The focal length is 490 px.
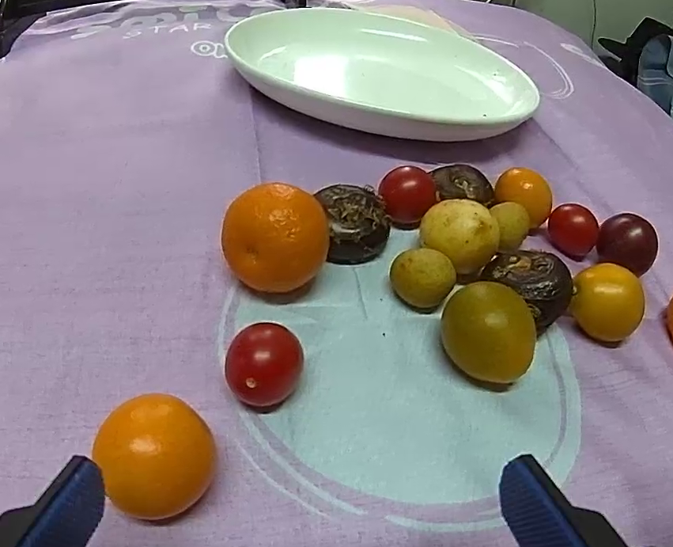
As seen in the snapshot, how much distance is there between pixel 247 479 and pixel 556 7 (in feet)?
4.703

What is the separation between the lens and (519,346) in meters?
0.175

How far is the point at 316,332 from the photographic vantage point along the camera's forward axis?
0.199m

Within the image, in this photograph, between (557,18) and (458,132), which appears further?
(557,18)

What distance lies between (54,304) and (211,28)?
1.107 feet

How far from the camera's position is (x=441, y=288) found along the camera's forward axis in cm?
20.6

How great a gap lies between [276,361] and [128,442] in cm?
5.7

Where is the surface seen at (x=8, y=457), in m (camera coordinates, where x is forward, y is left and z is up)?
(0.135, 0.116, -0.063)

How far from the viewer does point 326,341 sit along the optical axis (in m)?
0.196

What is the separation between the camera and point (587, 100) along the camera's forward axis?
17.25 inches

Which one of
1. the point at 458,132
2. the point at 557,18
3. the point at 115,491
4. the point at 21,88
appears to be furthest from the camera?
the point at 557,18

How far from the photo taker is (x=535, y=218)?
260 millimetres

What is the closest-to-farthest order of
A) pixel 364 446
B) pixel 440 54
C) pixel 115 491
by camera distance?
pixel 115 491 → pixel 364 446 → pixel 440 54

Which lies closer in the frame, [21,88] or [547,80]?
[21,88]

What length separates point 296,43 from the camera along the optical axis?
411mm

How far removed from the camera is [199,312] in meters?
0.196

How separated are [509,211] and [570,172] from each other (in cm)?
13.1

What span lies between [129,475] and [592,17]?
1.550 metres

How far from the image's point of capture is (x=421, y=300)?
0.208 metres

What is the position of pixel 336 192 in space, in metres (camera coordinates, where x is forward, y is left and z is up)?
(0.236, 0.000, 0.039)

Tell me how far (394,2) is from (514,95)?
27.5 centimetres

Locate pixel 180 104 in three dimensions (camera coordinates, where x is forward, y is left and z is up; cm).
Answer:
(31.6, 10.7, 12.1)

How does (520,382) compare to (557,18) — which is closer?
(520,382)
